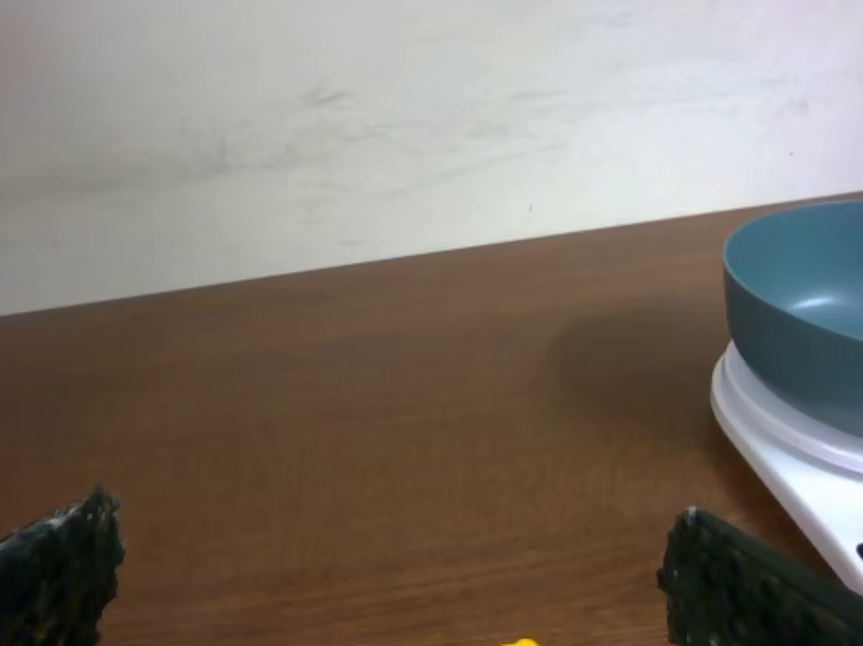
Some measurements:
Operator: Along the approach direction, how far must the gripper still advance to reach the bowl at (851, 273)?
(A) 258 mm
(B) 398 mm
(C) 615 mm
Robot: A
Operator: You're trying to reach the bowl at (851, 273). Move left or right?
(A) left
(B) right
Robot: B
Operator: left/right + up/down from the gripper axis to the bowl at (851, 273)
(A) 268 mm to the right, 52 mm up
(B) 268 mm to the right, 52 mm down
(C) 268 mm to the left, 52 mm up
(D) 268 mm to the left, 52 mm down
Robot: B
